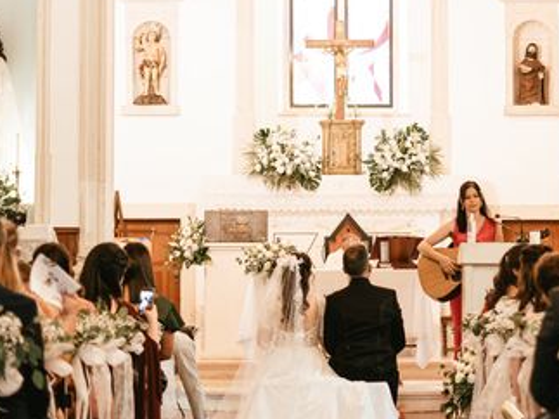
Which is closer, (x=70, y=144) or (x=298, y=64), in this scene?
(x=70, y=144)

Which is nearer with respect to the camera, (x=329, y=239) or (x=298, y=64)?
(x=329, y=239)

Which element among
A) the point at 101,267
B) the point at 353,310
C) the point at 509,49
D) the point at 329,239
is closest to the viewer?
the point at 101,267

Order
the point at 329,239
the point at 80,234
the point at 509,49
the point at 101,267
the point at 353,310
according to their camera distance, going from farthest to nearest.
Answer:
the point at 509,49
the point at 329,239
the point at 80,234
the point at 353,310
the point at 101,267

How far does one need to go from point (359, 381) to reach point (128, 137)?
28.2ft

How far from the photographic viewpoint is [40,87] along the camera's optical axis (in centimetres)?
1154

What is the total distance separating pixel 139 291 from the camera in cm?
832

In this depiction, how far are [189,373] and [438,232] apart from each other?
2152 mm

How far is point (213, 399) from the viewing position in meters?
11.6

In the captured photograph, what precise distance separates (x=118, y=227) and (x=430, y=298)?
5435mm

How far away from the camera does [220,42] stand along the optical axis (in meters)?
17.8

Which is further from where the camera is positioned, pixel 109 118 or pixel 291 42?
pixel 291 42

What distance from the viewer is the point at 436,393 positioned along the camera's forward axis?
450 inches

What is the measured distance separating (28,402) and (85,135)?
259 inches

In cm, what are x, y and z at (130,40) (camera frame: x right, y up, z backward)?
(-172, 195, -1781)

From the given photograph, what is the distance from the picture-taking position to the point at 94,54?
11.4m

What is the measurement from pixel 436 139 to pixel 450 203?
1296 mm

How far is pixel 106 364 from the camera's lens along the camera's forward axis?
6.92 meters

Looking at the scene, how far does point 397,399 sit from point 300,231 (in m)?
6.26

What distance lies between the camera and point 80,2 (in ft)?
37.5

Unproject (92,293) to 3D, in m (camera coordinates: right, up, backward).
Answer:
(-0.95, -0.43, -7.90)

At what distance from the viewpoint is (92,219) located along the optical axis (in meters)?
11.4

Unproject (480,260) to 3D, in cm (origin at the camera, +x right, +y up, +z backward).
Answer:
(138, -35, -1047)
